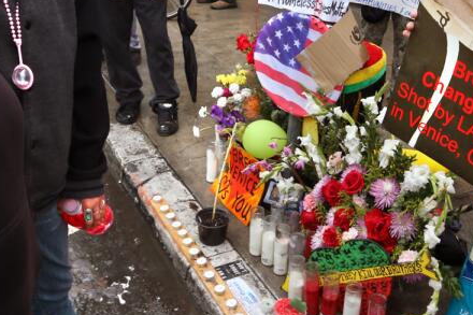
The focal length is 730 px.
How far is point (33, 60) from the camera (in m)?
1.647
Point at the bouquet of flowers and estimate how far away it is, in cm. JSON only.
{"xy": [366, 190], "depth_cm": 241.2}
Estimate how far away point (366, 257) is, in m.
2.295
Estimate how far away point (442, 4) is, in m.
2.041
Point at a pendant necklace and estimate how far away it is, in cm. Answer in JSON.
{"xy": [15, 26], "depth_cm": 161.0}
